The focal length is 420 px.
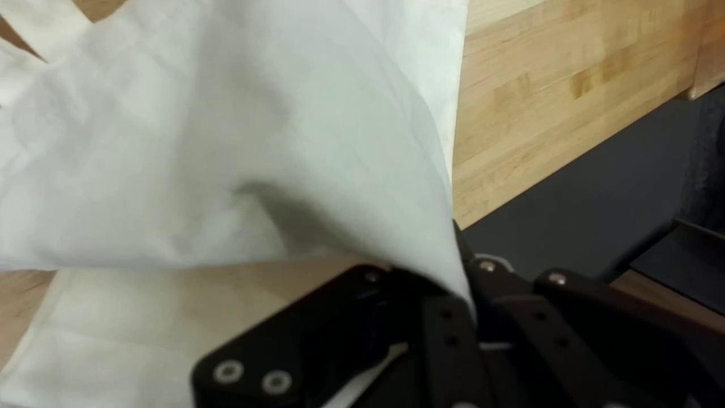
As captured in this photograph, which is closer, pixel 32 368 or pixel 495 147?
pixel 32 368

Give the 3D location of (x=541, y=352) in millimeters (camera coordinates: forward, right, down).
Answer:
(84, 36, 30)

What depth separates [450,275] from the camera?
0.396 feet

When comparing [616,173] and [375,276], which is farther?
[616,173]

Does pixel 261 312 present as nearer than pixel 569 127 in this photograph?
Yes

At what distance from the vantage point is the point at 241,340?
92mm

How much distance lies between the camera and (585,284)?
0.116 meters

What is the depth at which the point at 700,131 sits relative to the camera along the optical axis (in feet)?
7.715

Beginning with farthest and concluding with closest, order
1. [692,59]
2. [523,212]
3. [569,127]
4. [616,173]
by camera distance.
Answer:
1. [616,173]
2. [523,212]
3. [692,59]
4. [569,127]

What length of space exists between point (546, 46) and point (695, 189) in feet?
9.689

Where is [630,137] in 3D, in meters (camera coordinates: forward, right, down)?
(2.010, 1.295, -0.320)

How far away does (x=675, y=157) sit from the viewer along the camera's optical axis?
2.313 metres

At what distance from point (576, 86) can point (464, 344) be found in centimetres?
38.9

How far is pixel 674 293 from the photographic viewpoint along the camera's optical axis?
2309 mm

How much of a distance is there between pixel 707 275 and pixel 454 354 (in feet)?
9.851

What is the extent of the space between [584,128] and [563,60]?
3.50 inches

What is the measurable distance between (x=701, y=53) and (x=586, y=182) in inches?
64.26

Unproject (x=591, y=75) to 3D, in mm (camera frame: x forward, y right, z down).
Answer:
(404, 223, -125)

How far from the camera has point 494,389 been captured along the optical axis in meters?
0.081

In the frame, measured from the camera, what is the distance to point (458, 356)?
81mm

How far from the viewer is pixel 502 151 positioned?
0.381 metres

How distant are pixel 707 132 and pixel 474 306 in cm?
301.7

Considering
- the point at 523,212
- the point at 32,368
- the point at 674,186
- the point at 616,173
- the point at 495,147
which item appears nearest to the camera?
the point at 32,368
